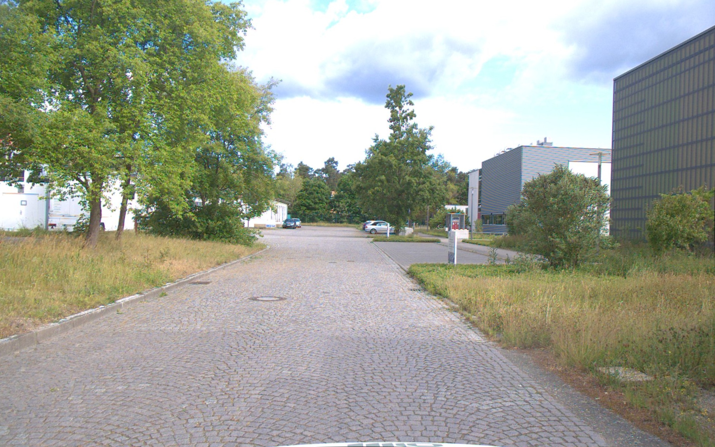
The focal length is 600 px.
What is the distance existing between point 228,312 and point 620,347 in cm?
636

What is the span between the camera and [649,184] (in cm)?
3345

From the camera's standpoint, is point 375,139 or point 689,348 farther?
point 375,139

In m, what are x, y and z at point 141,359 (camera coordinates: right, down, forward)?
(-2.49, 1.49, 6.74)

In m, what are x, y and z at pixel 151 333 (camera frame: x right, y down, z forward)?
(-2.97, 1.52, 8.45)

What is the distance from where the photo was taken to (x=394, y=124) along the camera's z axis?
192 ft

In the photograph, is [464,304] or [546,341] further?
[464,304]

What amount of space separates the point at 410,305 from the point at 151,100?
11735mm

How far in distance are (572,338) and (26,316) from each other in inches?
277

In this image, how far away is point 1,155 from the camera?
1735 cm

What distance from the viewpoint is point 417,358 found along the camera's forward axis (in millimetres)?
6844

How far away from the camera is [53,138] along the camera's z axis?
15760mm

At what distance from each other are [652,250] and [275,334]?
39.5 ft

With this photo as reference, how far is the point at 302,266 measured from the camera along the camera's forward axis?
2142cm

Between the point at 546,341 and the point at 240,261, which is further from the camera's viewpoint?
the point at 240,261

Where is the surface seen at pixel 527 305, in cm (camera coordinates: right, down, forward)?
(247, 123, 906)

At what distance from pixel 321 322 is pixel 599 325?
4013mm

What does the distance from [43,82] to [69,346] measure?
12.8m

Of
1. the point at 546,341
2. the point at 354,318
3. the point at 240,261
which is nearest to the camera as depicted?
the point at 546,341

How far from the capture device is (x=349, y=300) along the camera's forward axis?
1238cm

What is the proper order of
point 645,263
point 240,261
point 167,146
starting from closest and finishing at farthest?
point 645,263, point 167,146, point 240,261

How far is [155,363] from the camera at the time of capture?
6.58m

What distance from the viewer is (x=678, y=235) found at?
15624 millimetres
